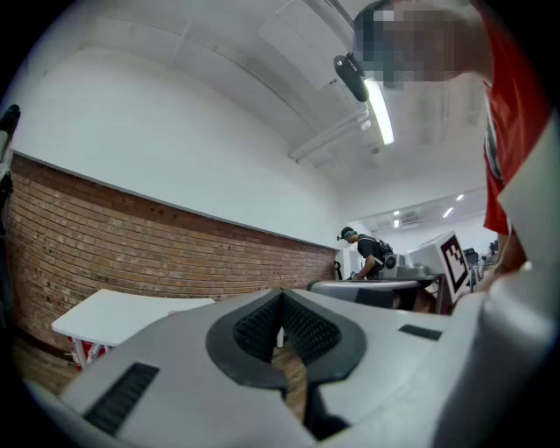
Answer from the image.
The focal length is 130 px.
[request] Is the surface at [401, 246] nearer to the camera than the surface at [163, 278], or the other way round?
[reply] surface at [163, 278]
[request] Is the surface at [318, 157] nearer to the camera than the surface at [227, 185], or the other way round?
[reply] surface at [227, 185]
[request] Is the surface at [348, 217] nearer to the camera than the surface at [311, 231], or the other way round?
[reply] surface at [311, 231]
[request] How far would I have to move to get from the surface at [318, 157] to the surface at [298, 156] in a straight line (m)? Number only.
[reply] 0.62
